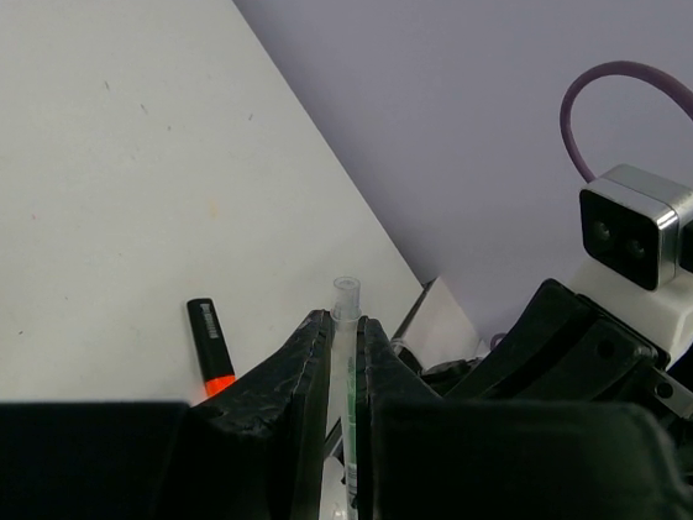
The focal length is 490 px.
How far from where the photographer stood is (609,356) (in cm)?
18.7

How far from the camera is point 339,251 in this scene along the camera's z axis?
62.6 centimetres

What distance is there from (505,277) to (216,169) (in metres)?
0.448

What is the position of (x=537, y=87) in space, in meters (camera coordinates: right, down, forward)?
(0.242, -0.218, 0.607)

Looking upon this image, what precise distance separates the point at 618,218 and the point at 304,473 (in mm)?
173

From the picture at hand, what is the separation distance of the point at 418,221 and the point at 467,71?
226 millimetres

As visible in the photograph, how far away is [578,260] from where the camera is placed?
0.673 metres

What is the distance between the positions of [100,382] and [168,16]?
43.6 centimetres

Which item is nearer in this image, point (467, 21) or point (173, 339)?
point (173, 339)

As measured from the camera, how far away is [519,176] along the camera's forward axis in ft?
2.166

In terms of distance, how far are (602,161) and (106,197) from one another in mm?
568

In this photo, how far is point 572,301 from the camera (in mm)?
206

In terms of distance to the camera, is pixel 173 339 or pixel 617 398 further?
pixel 173 339

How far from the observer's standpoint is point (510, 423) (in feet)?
0.109

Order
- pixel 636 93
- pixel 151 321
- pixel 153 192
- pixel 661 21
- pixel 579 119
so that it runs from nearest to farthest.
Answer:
1. pixel 151 321
2. pixel 153 192
3. pixel 661 21
4. pixel 636 93
5. pixel 579 119

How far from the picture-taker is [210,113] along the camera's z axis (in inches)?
21.93

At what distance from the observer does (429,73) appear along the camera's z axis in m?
0.655

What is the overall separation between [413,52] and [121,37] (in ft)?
1.166

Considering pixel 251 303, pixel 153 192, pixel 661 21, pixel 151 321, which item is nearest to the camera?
pixel 151 321

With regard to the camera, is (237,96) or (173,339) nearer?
(173,339)

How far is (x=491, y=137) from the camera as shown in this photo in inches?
25.81

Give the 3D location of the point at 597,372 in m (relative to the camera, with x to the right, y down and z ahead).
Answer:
(0.099, 0.045, 0.186)

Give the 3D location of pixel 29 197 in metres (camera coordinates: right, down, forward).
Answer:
(-0.237, -0.047, 0.369)
